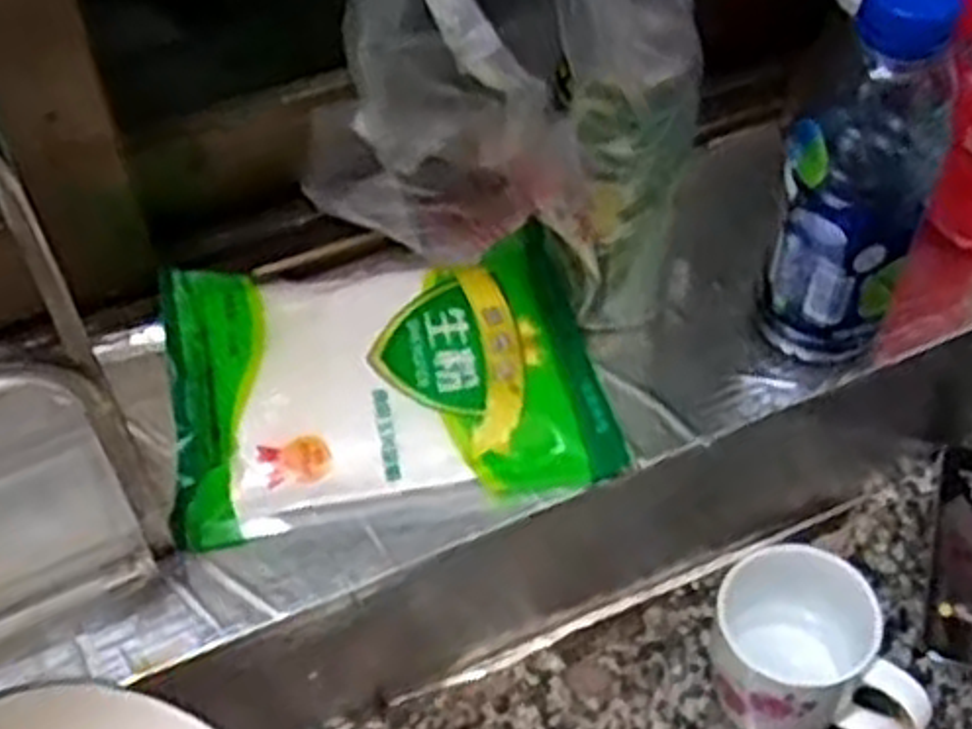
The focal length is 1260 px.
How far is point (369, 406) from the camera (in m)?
0.615
